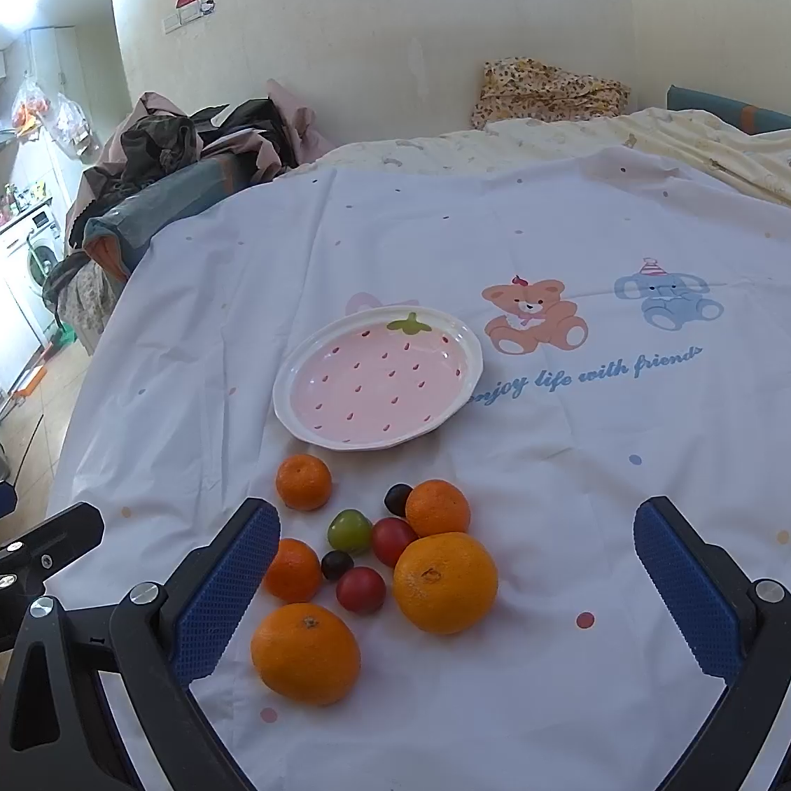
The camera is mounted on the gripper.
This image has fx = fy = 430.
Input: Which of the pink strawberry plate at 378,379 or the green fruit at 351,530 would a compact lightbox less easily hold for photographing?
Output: the pink strawberry plate
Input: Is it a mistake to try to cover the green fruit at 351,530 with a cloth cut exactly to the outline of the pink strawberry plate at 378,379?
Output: no
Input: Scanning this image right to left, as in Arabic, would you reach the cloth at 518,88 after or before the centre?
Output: before
